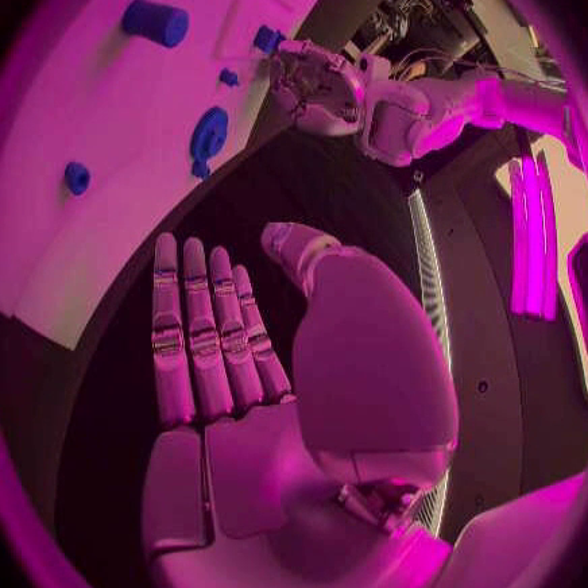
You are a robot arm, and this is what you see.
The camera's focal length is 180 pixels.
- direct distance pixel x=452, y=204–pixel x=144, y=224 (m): 2.726
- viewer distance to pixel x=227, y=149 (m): 0.263
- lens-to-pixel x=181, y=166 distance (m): 0.174
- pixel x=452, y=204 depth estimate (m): 1.629
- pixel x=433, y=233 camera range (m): 1.887
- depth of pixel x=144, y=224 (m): 0.163
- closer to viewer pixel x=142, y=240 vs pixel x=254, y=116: pixel x=142, y=240
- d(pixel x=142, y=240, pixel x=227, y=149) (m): 0.187
